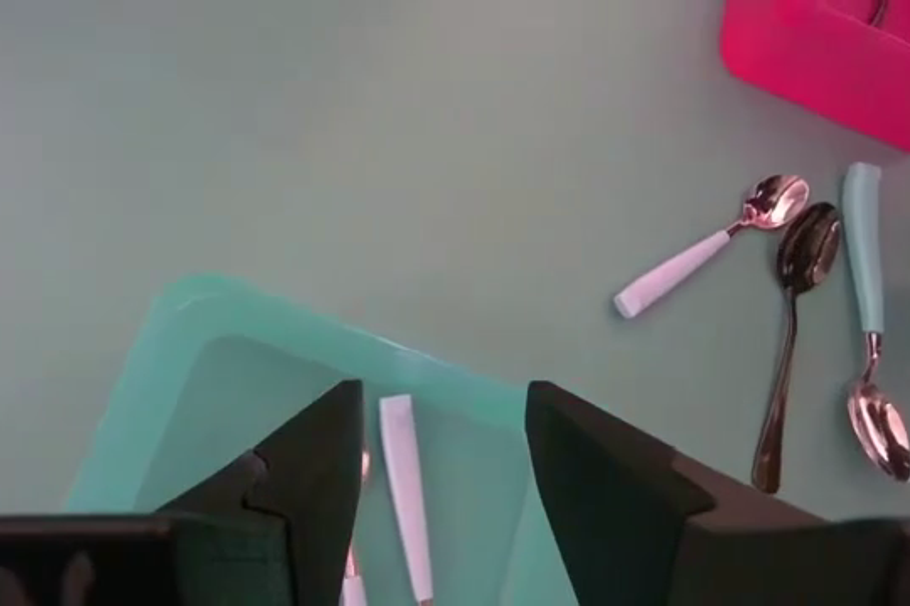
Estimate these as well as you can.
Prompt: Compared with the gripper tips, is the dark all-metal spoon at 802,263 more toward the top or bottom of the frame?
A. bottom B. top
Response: B

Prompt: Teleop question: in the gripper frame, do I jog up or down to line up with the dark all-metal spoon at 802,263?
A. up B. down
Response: B

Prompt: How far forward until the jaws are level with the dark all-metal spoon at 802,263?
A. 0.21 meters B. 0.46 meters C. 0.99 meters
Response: A

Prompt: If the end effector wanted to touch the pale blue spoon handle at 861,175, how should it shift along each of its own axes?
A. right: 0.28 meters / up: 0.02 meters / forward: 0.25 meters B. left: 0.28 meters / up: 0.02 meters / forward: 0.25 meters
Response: A

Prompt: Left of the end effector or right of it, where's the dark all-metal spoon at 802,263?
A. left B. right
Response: B

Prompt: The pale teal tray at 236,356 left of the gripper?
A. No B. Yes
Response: B

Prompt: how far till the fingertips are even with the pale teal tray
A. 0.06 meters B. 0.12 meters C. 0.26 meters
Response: B

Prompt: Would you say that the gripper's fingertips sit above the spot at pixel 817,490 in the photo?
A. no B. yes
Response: B

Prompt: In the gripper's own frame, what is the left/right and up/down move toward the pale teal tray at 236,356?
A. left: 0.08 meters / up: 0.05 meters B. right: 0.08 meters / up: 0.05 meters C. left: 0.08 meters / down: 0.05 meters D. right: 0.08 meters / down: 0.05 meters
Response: C

